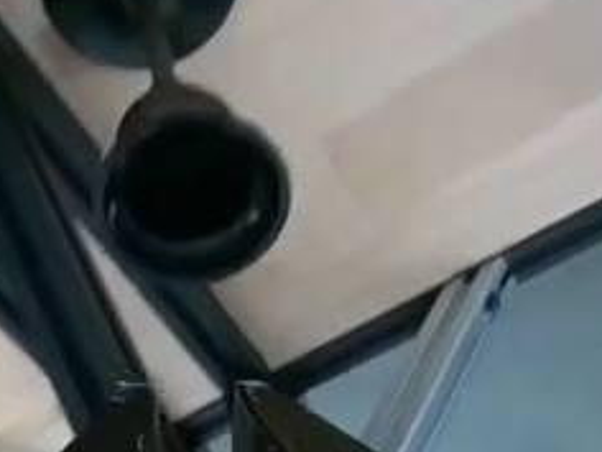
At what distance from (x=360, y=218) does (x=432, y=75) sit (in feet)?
0.210

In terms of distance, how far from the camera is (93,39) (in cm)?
28.5

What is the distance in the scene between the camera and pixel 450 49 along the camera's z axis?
0.324 metres

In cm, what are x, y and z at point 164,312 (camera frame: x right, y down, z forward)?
(-5.8, 3.6, 34.3)

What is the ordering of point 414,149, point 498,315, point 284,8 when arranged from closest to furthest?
point 284,8, point 414,149, point 498,315

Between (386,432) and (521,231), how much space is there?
0.106 meters

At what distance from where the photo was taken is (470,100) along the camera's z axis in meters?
0.338

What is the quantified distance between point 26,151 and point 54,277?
3.9cm

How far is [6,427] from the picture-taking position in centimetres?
38.3

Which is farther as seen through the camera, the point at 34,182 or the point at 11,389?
the point at 11,389

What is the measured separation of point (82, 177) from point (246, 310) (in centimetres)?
10.7

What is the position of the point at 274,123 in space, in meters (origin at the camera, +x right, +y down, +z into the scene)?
(-0.012, -0.039, 0.326)

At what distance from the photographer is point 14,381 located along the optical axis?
0.366m

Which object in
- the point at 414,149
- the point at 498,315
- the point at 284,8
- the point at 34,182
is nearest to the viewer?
the point at 34,182

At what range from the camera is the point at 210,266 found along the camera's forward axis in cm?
15.0

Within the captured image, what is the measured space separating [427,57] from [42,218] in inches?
6.37

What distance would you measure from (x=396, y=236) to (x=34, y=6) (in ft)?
0.576

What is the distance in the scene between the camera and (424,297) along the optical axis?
385 mm

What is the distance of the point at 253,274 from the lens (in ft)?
1.183

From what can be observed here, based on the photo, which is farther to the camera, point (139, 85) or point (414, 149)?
point (414, 149)

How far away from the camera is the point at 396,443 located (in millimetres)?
329

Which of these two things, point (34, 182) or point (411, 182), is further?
point (411, 182)

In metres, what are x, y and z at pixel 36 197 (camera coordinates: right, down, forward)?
(-0.077, -0.008, 0.232)
